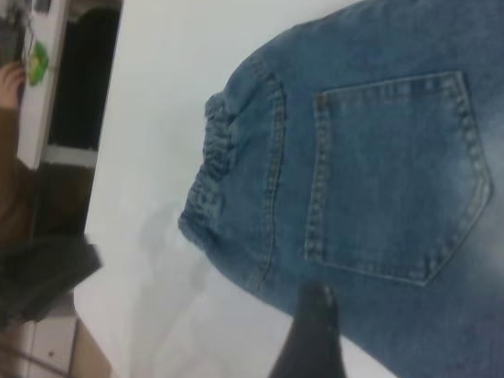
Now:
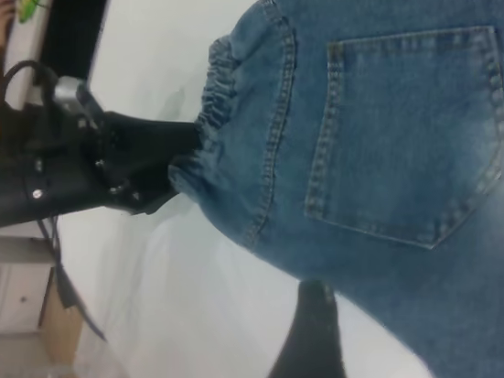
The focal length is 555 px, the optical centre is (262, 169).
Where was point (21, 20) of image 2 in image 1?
[32, 83]
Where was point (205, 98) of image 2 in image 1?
[205, 152]
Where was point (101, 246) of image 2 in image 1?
[117, 301]
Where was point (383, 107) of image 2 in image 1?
[369, 151]
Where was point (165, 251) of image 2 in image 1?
[178, 301]
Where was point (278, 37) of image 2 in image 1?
[267, 91]
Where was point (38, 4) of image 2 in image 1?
[47, 67]
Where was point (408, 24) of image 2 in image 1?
[383, 73]
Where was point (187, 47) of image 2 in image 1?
[186, 102]
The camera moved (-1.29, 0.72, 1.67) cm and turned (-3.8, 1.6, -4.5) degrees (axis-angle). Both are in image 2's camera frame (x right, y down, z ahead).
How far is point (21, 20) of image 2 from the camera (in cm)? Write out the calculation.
Same point in image 1: (32, 83)
Lens distortion: small
Corrected for the turn = (32, 83) rotated by (3.8, -1.6, 4.5) degrees = (19, 25)
Disparity in y = 25 - 20 = 5 px, too small to triangulate
Estimated depth ≈ 161.7 cm
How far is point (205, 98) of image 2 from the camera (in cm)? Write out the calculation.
Same point in image 1: (205, 152)
Lens distortion: small
Corrected for the turn = (205, 152) rotated by (3.8, -1.6, 4.5) degrees = (192, 110)
Disparity in x = 192 - 205 = -13 px
Pixels from centre = 192 - 262 = -70 px
Depth = (focal length * move right - pixels from centre * move ahead) / disparity = (555 * (-1.29) - (-70) * 1.67) / (-13) = (-715.95 - (-116.9)) / (-13) = -599.05 / (-13) = 46.1 cm
